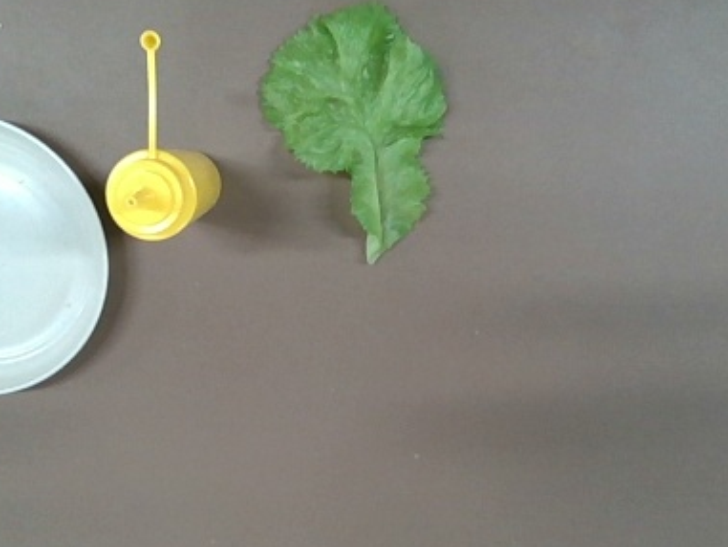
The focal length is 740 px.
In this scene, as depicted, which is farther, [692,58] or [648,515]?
[648,515]

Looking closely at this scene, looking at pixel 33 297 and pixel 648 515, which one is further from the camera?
pixel 648 515

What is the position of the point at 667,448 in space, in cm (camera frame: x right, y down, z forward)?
(23.3, 13.5, 57.7)

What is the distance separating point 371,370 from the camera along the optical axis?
0.551 m

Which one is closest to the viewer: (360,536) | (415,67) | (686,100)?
(415,67)

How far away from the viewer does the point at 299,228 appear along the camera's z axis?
532 millimetres

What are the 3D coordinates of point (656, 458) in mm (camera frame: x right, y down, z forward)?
(225, 143, 578)

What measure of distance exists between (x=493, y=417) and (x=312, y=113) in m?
0.262

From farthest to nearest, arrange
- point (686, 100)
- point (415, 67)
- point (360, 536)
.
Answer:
point (360, 536), point (686, 100), point (415, 67)

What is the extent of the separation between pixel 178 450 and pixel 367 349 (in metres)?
0.164

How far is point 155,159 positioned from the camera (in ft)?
1.231

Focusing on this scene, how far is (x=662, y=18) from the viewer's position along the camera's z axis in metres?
0.527

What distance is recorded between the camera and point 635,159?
0.541m

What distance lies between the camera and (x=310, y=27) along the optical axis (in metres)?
0.504

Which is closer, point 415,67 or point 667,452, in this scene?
point 415,67

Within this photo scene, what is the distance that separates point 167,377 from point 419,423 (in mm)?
193

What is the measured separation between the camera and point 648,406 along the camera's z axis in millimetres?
571

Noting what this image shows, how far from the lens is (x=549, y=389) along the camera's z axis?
563mm

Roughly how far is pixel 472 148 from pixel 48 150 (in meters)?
0.290

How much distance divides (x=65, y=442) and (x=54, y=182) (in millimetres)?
197

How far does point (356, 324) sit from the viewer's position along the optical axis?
1.789 ft

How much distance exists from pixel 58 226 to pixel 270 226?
0.150 metres

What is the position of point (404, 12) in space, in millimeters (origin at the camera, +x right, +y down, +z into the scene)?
(26, -176, 514)
